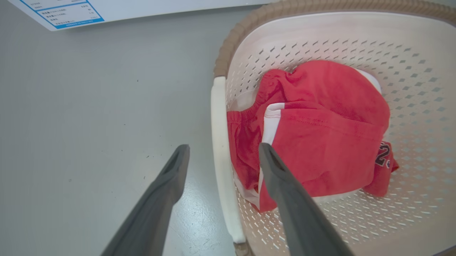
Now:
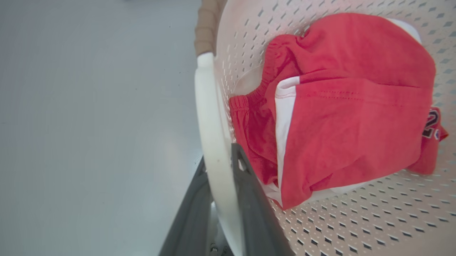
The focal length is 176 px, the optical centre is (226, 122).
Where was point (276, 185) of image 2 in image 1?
[256, 190]
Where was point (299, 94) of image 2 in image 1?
[283, 117]
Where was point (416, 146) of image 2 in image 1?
[370, 171]
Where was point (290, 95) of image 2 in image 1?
[276, 116]
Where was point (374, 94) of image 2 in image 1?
[339, 124]
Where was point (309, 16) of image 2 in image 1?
[298, 59]
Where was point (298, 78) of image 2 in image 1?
[283, 104]
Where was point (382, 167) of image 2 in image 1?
[342, 184]
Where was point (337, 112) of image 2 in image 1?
[310, 134]
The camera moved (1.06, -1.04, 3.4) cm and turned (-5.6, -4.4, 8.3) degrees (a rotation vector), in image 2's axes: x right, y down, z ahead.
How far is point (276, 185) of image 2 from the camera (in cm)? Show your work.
Same point in image 1: (256, 190)
Lens distortion: small
Corrected for the turn = (256, 190) rotated by (5.6, 4.4, -8.3) degrees = (277, 166)
Shift in y = 166 − 185 = -19 px
Pixels from centre = 166 − 122 = 44 px
Depth = (focal length × move down − pixels from centre × move ahead) / shift = (176 × (-1.04) − 44 × 3.4) / (-19) = (-183.04 − 149.6) / (-19) = -332.64 / (-19) = 17.5 cm
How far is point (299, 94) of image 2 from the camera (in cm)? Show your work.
Same point in image 1: (283, 117)
Lens distortion: small
Corrected for the turn = (283, 117) rotated by (5.6, 4.4, -8.3) degrees = (296, 90)
Shift in y = 90 − 94 = -4 px, too small to triangulate
Depth ≈ 15.2 cm
